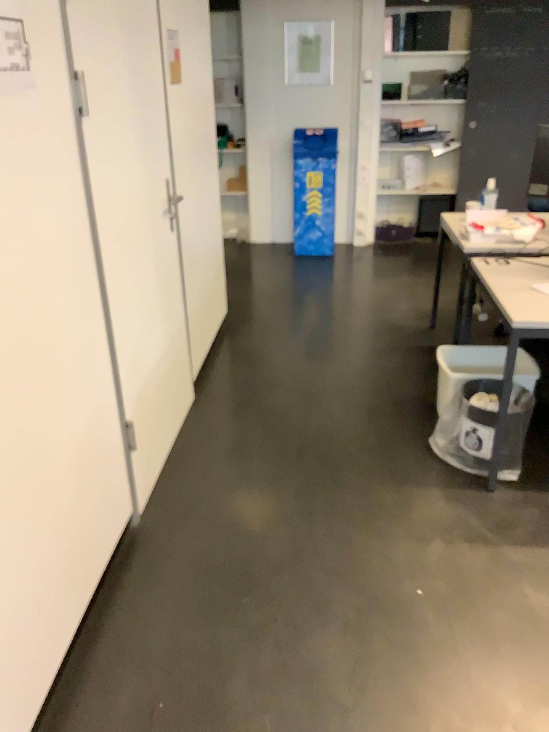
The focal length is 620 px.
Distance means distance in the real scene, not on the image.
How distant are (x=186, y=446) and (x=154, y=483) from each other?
0.30 meters

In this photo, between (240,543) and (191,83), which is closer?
(240,543)

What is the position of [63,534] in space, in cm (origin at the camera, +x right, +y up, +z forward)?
(-59, -49, 172)

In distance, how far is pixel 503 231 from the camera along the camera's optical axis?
3.25 meters

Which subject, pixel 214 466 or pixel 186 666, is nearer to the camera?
pixel 186 666

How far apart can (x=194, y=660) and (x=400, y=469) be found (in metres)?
1.21

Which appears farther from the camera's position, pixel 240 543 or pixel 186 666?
pixel 240 543

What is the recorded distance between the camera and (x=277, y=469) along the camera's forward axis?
8.73ft

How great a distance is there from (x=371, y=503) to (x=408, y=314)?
85.0 inches

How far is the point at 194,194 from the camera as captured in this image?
3363mm

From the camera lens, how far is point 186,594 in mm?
2018

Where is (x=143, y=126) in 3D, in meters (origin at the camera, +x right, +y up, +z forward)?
(-0.51, 0.90, 2.40)

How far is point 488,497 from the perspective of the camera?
2.43 metres

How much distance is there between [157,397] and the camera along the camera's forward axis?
2.62 meters

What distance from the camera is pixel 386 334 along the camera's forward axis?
3994 millimetres

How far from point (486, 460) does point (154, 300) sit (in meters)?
1.51

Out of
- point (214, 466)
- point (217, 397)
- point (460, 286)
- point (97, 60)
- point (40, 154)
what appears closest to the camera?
point (40, 154)

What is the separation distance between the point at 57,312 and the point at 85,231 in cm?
32

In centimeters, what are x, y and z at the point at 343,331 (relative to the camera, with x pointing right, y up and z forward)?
(46, 17, 406)

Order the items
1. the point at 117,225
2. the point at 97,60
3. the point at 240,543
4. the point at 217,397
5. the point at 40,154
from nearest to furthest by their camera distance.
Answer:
the point at 40,154, the point at 97,60, the point at 117,225, the point at 240,543, the point at 217,397

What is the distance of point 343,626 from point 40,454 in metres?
1.04

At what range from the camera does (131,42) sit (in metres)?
2.23

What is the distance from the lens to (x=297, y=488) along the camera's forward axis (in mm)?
2525
